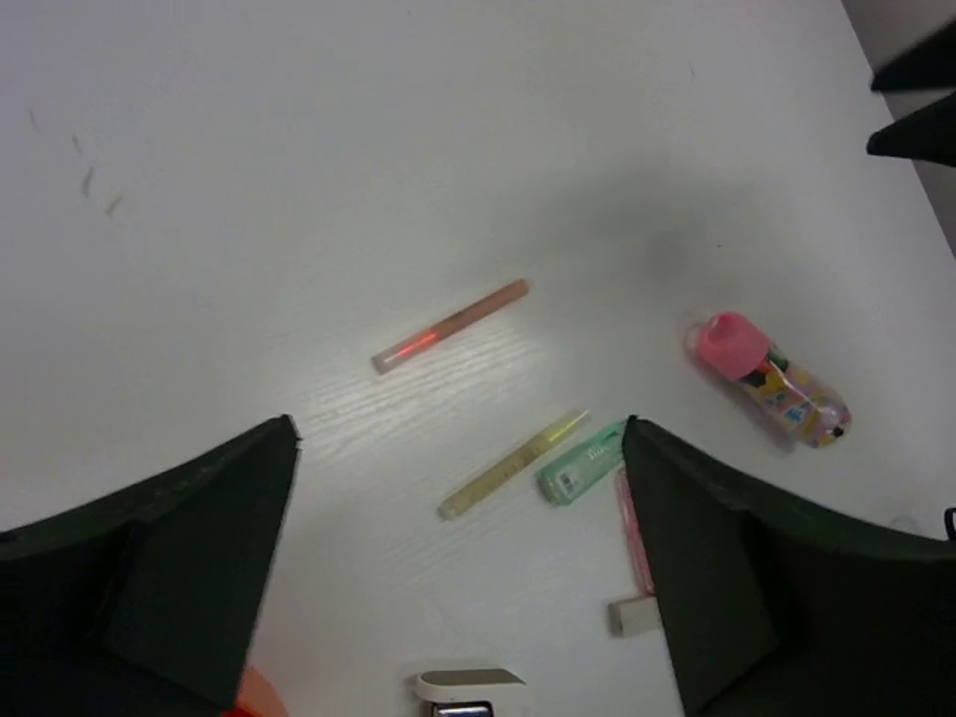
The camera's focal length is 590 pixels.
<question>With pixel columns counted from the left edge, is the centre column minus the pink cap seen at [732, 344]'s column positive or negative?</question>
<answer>negative</answer>
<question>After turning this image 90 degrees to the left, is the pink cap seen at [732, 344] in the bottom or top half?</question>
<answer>top</answer>
